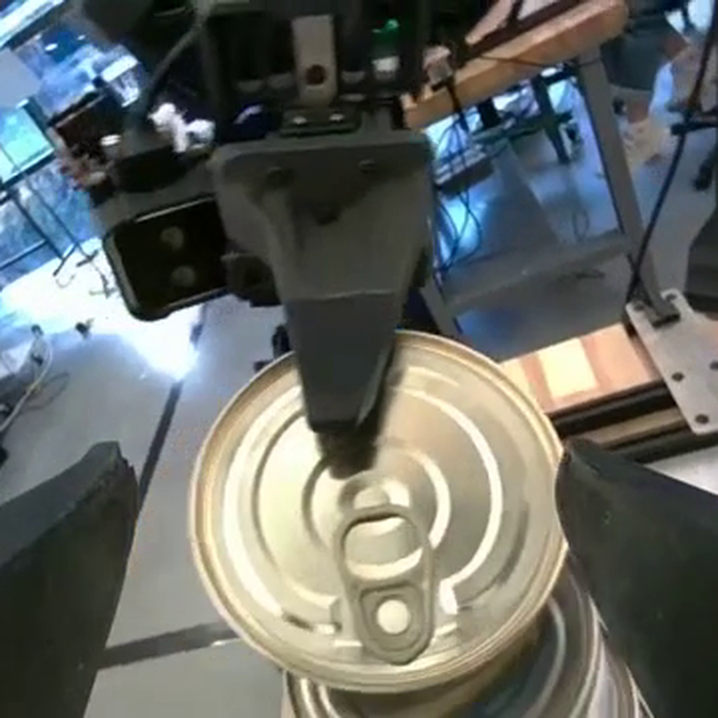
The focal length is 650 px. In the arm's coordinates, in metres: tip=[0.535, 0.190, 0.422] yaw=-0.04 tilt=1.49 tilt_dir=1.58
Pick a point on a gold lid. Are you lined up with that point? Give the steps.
Gold lid: pixel (282, 523)
Spot straight below the gripper: (451, 629)
Offset right in the image ≈ -0.025 m
Offset up in the image ≈ 0.023 m
Image right, in the arm's axes = (cos(yaw), sin(yaw)) = (cos(-0.04), sin(-0.04)) = (0.999, -0.040)
Image up, in the arm's axes = (-sin(yaw), cos(yaw)) = (0.040, 0.999)
Move = offset right × image right + offset up × image up = -0.025 × (0.999, -0.040) + 0.023 × (0.040, 0.999) = (-0.024, 0.024) m
Goal = tip + move = (0.535, 0.190) + (-0.024, 0.024) = (0.511, 0.214) m
Length of the move = √((-0.024)² + 0.024²) = 0.034 m
Lined up (within 0.02 m)? 0.034 ≥ 0.02, so no
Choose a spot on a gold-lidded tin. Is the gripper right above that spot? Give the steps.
Gold-lidded tin: pixel (371, 529)
Spot straight below the gripper: (451, 629)
Offset right in the image ≈ -0.008 m
Offset up in the image ≈ 0.019 m
Image right, in the arm's axes = (cos(yaw), sin(yaw)) = (cos(-0.04), sin(-0.04)) = (0.999, -0.040)
Image up, in the arm's axes = (-sin(yaw), cos(yaw)) = (0.040, 0.999)
Move = offset right × image right + offset up × image up = -0.008 × (0.999, -0.040) + 0.019 × (0.040, 0.999) = (-0.007, 0.019) m
Goal = tip + move = (0.535, 0.190) + (-0.007, 0.019) = (0.528, 0.209) m
Length of the move = √((-0.007)² + 0.019²) = 0.02025 m
Lined up (within 0.02 m)? 0.02025 ≥ 0.02, so no
